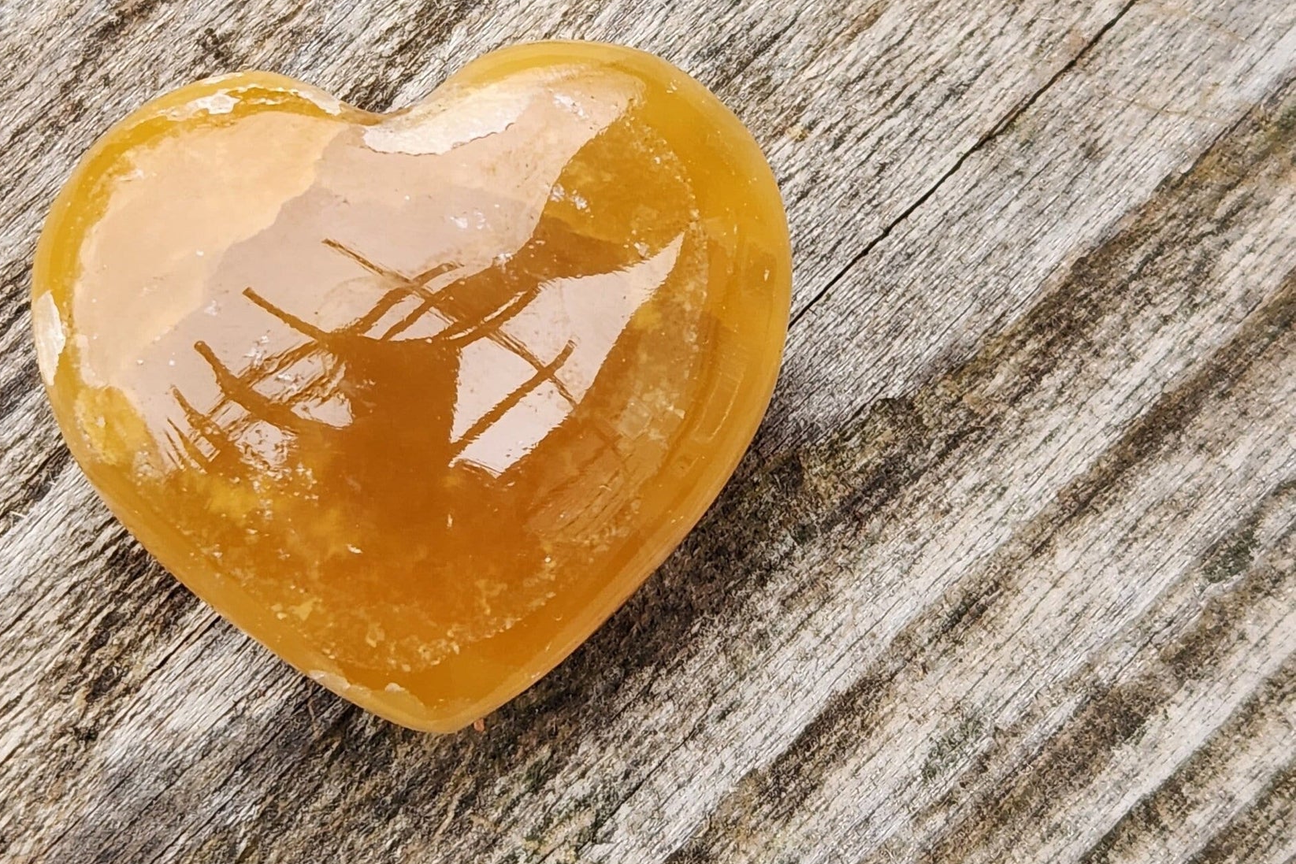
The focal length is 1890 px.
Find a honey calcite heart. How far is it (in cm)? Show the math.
Pixel: (420, 355)
Edges: (57, 410), (788, 300)
Apparent size = √((788 − 57)² + (410 − 300)²) = 739 px
Real size ≈ 4.5 cm
Distance from the camera = focal length × real size ÷ apparent size = 1890 × 4.5 ÷ 739 = 11.5 cm
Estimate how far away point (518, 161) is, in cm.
11.6
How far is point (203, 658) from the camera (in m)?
0.125
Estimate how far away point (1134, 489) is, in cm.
12.9
